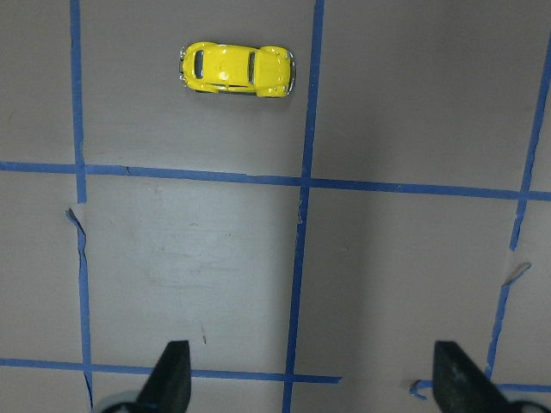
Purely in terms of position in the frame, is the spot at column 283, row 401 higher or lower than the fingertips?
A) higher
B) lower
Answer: B
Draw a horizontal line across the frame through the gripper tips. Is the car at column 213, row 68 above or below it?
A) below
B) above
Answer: B
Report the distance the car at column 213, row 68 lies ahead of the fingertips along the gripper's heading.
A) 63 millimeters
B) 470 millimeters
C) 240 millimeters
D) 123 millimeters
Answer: C
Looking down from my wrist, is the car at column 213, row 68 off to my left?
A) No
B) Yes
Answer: B
